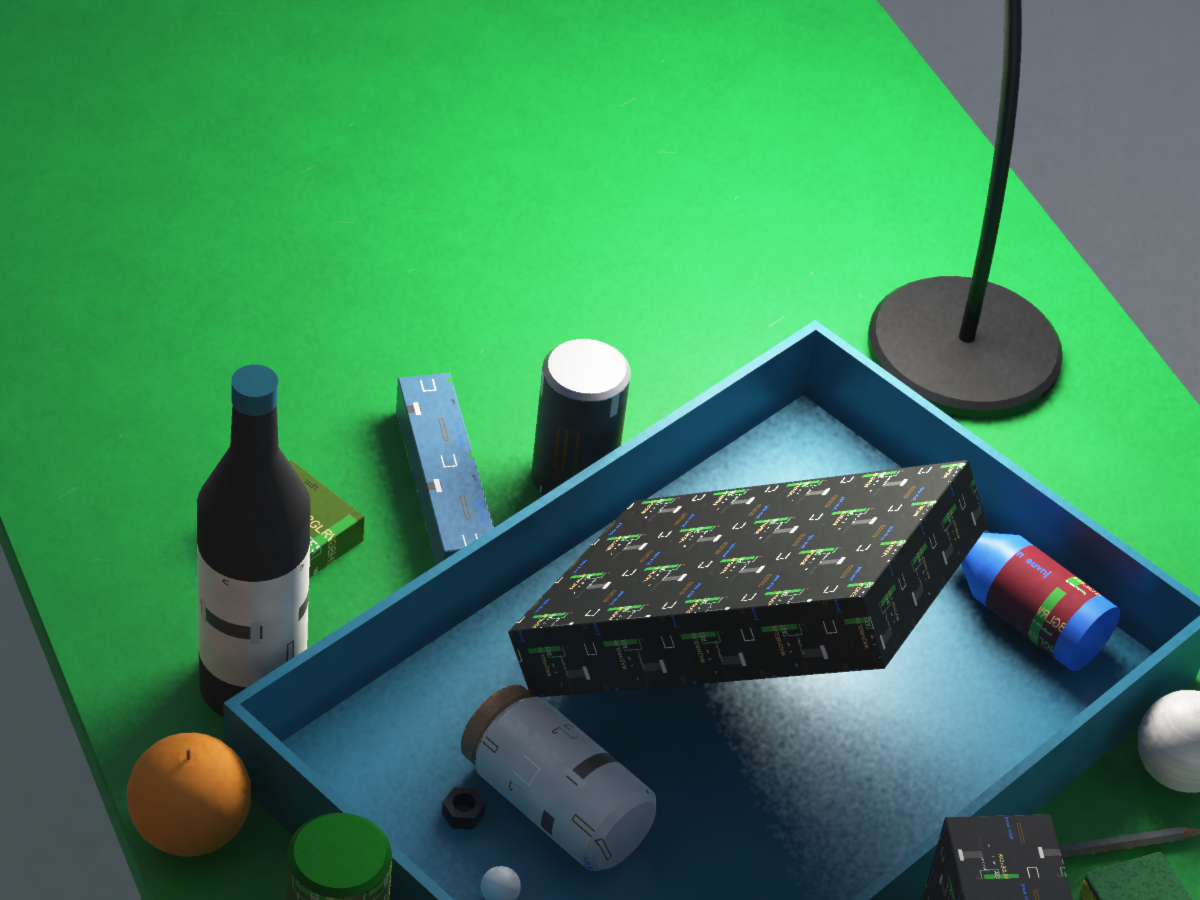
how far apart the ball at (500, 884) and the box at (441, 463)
0.38 metres
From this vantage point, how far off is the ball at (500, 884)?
1.94 metres
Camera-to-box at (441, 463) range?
2.20 metres
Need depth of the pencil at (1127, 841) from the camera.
2.04 metres
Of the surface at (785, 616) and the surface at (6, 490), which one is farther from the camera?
The surface at (6, 490)
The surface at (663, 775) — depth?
2.05 metres
